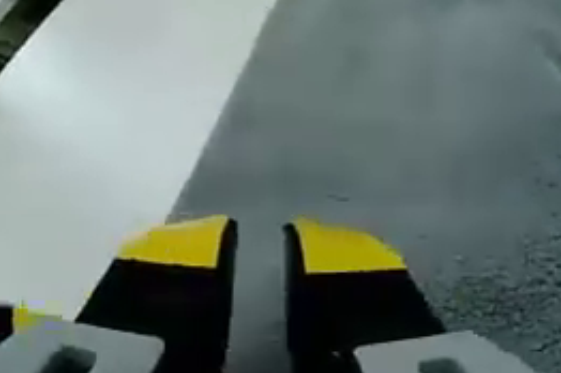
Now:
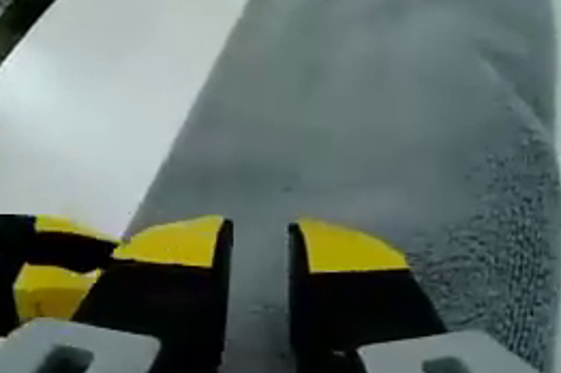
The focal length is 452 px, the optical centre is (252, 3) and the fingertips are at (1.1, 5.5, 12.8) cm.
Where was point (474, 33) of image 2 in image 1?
[531, 24]
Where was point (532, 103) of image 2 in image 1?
out of view
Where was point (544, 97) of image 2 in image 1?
out of view
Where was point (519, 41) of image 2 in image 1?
out of view
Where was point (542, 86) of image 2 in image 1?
out of view
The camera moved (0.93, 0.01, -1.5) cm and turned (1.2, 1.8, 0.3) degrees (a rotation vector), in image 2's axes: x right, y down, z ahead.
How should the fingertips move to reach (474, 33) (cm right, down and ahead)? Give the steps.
Same point in image 1: (531, 24)
Lens distortion: too large to triangulate
Estimated depth ≈ 18.2 cm
Right of the camera ≈ 9.8 cm
Down from the camera ≈ 1.3 cm
From the fingertips = (right, down, depth) - fingertips = (9.8, 1.3, 18.2) - (1.1, 5.5, 12.8) = (8.7, -4.2, 5.4) cm
Between the fingers? no
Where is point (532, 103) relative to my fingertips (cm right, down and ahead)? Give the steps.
Same point in image 1: out of view, so can't triangulate
Estimated depth ≈ 14.0 cm
Right of the camera ≈ 10.3 cm
Down from the camera ≈ 3.7 cm
From the fingertips = (right, down, depth) - fingertips = (10.3, 3.7, 14.0) - (1.1, 5.5, 12.8) = (9.2, -1.8, 1.2) cm
Between the fingers? no
